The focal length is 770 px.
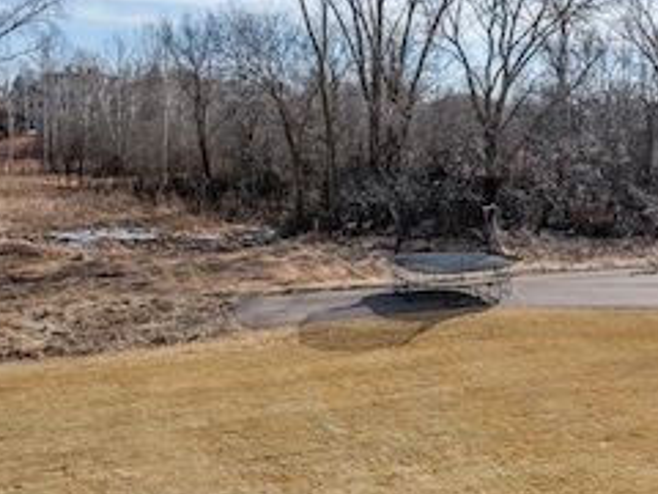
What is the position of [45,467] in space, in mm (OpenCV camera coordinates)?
(-2968, 2274, 8896)

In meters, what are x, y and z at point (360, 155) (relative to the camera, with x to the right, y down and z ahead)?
(1.38, -3.84, 31.05)

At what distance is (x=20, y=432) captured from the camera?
32.2 feet

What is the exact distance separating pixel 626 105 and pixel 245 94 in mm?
22077

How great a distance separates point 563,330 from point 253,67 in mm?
21179

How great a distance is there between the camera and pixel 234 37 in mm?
36257

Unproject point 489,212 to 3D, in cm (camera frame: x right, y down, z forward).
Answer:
(524, -117, 2441)

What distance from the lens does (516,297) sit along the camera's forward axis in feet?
53.3

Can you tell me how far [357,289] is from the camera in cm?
1724

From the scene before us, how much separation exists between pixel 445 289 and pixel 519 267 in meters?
4.29

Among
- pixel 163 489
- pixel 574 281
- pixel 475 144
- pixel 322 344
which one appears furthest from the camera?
pixel 475 144

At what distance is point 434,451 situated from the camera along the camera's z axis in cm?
910

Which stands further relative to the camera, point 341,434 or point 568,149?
point 568,149

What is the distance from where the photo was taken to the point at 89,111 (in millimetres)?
52948

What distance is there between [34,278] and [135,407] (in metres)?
9.59

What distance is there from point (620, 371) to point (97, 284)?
1181 centimetres

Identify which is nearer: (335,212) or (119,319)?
(119,319)

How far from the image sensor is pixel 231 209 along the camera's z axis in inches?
1304

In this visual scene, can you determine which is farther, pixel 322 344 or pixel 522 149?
pixel 522 149

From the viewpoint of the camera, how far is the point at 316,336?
44.3ft

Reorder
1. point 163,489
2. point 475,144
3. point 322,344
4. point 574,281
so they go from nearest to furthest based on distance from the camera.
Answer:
point 163,489 → point 322,344 → point 574,281 → point 475,144

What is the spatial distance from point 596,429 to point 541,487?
1.71 metres

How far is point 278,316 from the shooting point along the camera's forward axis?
14.9 metres
